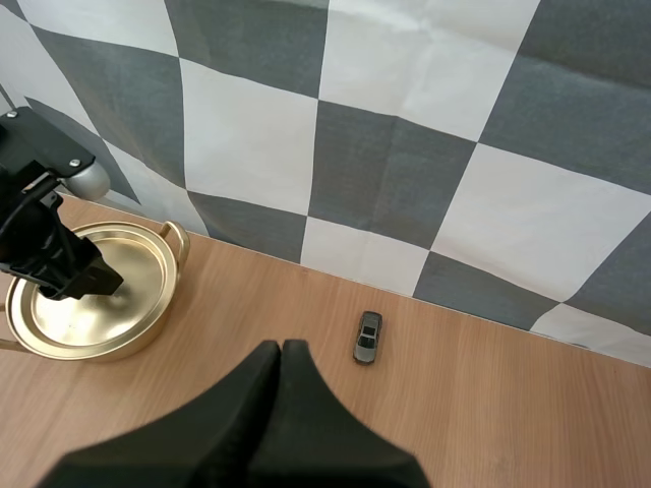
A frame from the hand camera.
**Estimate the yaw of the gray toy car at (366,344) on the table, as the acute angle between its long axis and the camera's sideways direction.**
77 deg

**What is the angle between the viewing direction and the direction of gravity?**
35 deg

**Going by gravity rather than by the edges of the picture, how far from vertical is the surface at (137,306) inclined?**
86 deg

